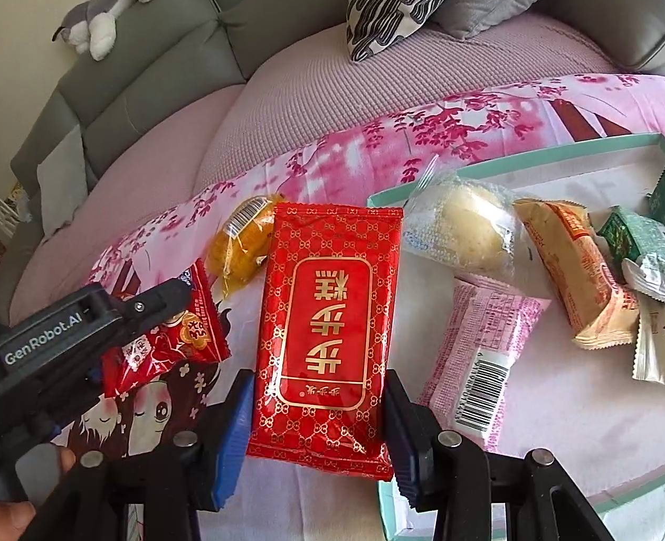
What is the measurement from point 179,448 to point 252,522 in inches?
6.46

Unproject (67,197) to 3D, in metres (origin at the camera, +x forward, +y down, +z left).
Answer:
(0.950, -0.316, 1.042)

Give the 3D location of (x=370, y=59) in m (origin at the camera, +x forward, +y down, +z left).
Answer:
(0.417, -0.322, -0.062)

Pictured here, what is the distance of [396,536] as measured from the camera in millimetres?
120

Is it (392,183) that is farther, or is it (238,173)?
(238,173)

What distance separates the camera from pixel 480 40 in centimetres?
34.1

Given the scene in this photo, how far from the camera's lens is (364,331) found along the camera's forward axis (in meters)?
0.113

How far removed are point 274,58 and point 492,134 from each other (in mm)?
706

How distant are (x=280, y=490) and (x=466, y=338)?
153 millimetres

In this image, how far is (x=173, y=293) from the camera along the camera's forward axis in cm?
15.5

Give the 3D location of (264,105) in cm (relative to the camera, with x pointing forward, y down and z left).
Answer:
(50.0, -28.6, 11.3)

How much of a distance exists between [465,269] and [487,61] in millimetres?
330

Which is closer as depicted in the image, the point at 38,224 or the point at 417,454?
the point at 417,454

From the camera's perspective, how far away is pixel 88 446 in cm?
26.7

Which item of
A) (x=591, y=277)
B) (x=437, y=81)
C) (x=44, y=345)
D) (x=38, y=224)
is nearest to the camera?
(x=44, y=345)

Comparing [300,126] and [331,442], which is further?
[300,126]

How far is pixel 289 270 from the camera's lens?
0.125 meters

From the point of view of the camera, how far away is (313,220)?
0.131 meters

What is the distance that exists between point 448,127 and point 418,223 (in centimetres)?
15.6

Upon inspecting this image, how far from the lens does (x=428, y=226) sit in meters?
0.189

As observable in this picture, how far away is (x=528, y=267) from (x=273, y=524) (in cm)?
23.5

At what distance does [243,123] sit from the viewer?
1.654 ft

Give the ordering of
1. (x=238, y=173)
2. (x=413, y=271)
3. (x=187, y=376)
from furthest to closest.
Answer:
(x=238, y=173), (x=187, y=376), (x=413, y=271)
